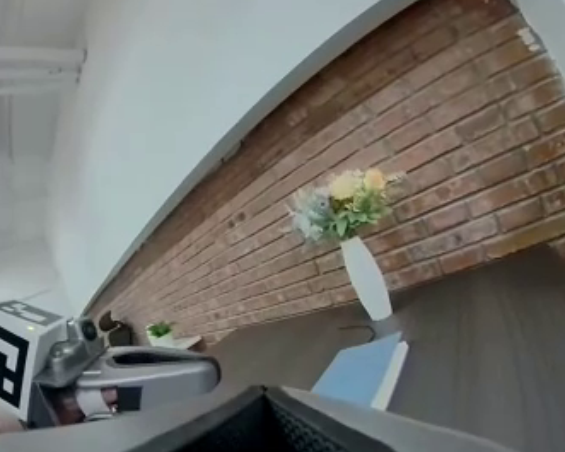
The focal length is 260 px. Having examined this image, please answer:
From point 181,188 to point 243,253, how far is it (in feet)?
1.222

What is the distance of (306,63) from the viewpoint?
639mm

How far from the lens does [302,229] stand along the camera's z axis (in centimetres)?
63.0

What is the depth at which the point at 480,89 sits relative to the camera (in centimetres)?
52.0

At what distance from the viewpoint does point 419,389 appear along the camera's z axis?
296 mm

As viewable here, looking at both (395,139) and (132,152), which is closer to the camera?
(395,139)

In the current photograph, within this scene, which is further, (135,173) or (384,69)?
(135,173)

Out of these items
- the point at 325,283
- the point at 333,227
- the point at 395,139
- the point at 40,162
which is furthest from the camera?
the point at 40,162

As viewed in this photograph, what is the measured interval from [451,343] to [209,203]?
1.001m

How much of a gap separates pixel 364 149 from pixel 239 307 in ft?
2.752

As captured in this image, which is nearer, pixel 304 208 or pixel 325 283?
pixel 304 208

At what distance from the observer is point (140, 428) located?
0.053 meters

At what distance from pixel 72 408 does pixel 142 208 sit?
122.8 centimetres

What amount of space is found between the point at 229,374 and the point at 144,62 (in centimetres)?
129.2

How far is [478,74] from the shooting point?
0.514m

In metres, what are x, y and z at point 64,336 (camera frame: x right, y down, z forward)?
(-0.175, 0.084, 0.155)

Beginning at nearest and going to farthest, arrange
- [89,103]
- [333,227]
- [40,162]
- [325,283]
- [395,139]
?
[333,227]
[395,139]
[325,283]
[89,103]
[40,162]

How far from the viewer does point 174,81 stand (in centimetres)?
89.2

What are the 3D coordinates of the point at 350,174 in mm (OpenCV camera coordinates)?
(154, -117, 581)

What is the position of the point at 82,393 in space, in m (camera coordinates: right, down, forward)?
(-0.139, 0.112, 0.127)

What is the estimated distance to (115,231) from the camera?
146.9cm

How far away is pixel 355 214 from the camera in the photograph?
0.550 meters

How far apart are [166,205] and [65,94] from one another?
172.6cm
